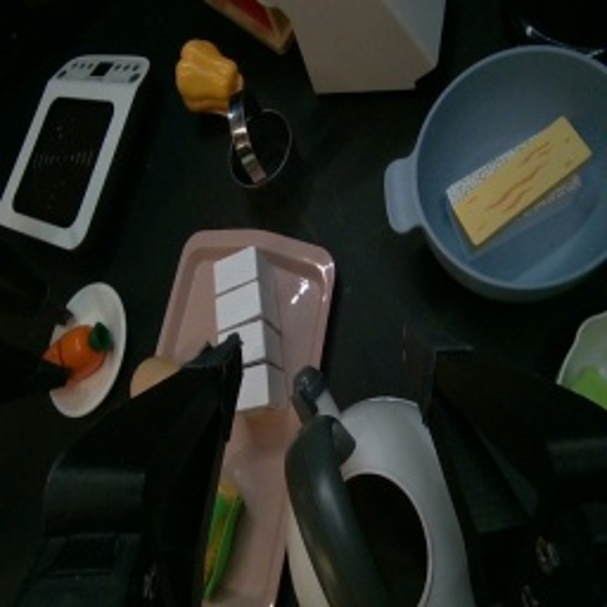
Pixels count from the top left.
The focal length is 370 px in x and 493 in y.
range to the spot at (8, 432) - 39.4 cm
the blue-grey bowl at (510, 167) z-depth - 25.8 cm
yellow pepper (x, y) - (209, 77)
